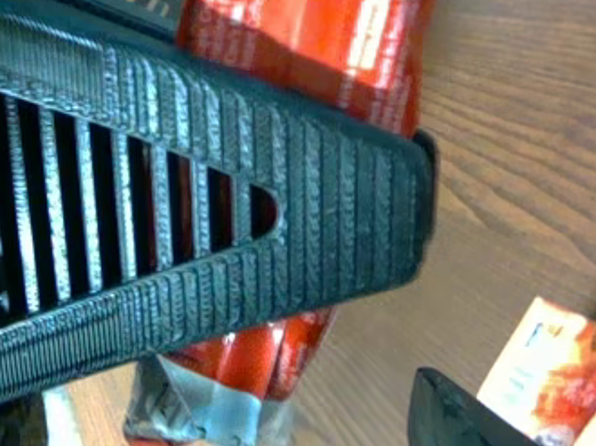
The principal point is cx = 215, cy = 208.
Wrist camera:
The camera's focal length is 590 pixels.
Provide the 3D position vector of the pinched orange packet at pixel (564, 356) in the camera's frame, axes x forward, y left, z up, in m.
=> (0.261, -0.157, -0.066)
